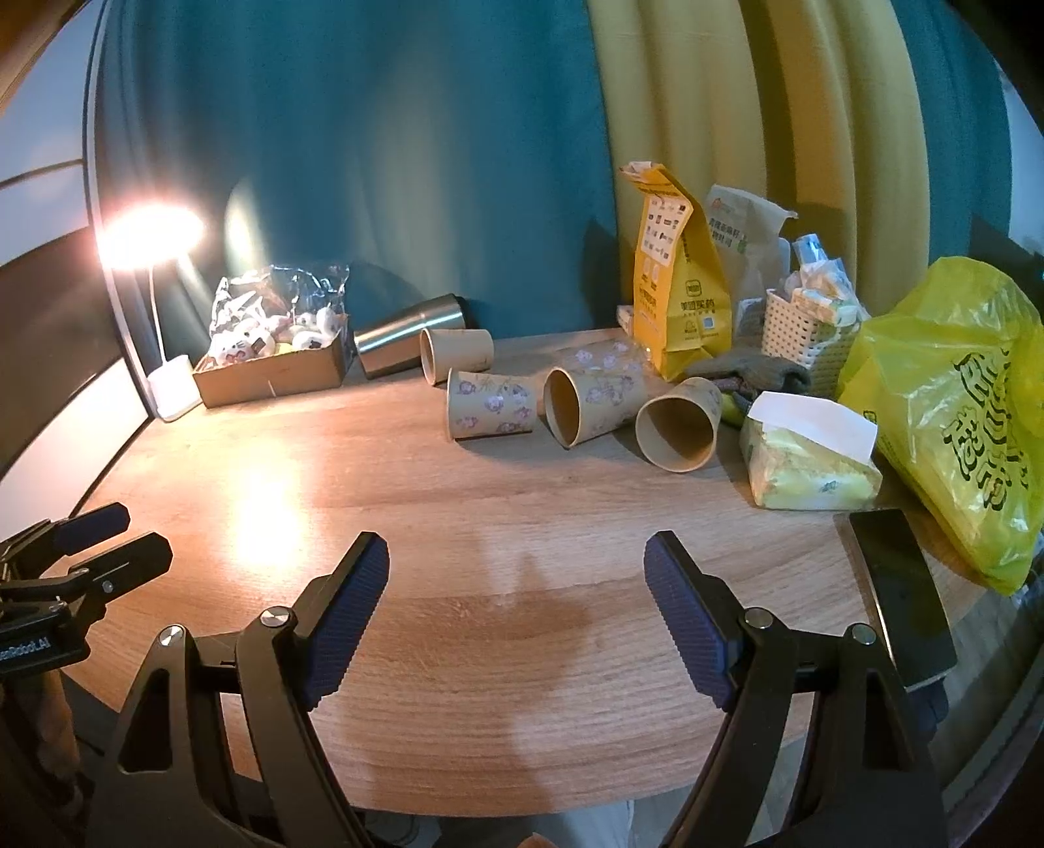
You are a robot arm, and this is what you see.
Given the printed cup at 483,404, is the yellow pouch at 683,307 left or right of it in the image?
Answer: Right
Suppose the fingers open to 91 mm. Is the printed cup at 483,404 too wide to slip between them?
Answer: Nope
